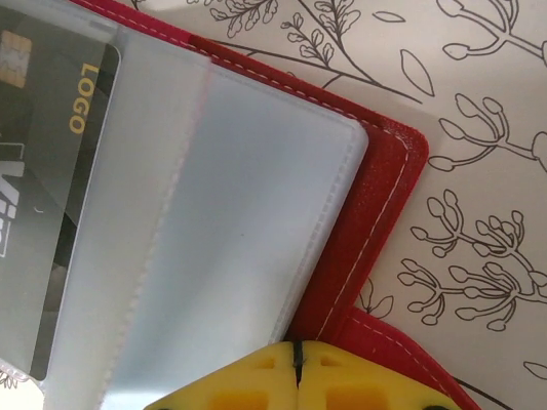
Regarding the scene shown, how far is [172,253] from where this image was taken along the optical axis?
0.304 feet

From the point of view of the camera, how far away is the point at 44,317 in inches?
3.96

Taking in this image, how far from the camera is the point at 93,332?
0.320 ft

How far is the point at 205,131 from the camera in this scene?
0.087 metres

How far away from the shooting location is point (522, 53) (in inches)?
3.05

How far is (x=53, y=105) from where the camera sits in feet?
0.305

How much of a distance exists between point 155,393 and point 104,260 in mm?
37

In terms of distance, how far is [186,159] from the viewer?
0.088 meters

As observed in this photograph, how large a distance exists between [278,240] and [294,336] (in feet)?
0.082

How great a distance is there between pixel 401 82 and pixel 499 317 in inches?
2.16

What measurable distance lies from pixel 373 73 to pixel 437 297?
51mm

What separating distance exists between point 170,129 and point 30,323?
6.3 cm

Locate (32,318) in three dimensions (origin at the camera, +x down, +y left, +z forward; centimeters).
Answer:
(2.8, 6.0, 10.2)

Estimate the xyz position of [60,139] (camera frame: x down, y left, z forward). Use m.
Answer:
(-0.015, 0.049, 0.093)

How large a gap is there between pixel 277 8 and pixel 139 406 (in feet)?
0.345

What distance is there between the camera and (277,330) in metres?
0.093

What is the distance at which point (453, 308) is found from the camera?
8.6cm

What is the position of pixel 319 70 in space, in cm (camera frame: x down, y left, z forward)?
(-3.0, -1.0, 8.8)
